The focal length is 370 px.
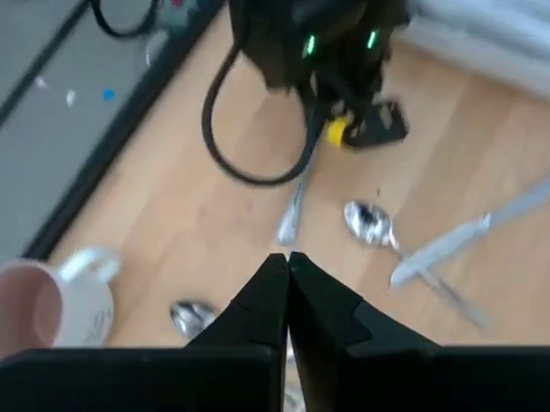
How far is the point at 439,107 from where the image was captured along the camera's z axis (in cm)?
40.3

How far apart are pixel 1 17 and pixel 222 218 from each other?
1.916 metres

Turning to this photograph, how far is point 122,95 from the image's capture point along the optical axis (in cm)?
144.4

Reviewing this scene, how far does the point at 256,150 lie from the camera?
16.20 inches

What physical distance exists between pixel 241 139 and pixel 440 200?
21.8 centimetres

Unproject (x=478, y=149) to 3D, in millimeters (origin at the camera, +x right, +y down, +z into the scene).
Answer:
(207, -58, 389)

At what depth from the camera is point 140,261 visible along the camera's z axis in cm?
39.4

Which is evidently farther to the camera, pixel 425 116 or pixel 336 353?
pixel 425 116

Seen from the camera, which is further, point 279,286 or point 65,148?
point 65,148

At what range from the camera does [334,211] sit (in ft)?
1.272

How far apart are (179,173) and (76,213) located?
12.8 centimetres

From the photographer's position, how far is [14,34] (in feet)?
5.189

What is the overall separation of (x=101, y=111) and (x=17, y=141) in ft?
1.246

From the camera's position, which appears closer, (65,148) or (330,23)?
(330,23)

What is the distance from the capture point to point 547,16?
0.409 meters

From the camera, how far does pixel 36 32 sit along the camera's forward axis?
61.86 inches

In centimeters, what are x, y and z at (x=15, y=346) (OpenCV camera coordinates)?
(-24.9, 13.5, 33.7)
